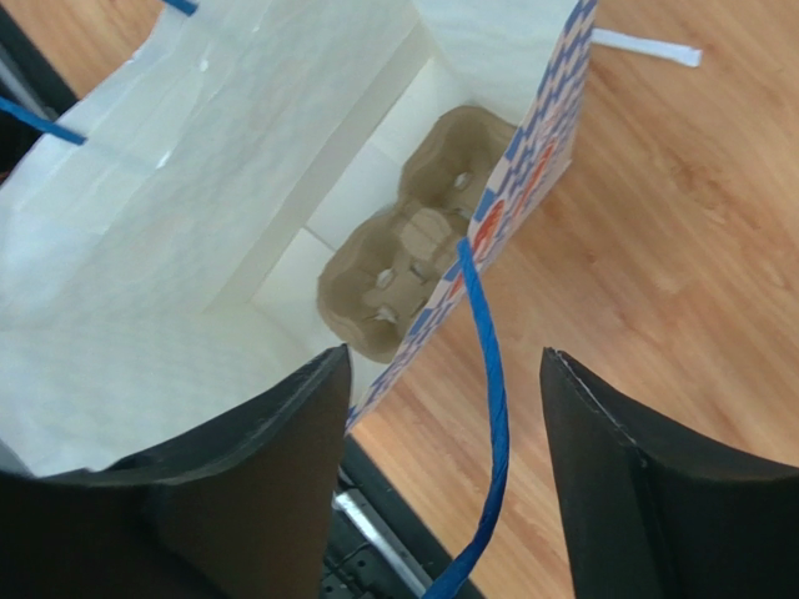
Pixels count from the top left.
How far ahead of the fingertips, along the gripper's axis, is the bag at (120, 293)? Approx. 12.3 centimeters.
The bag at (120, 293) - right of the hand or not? no
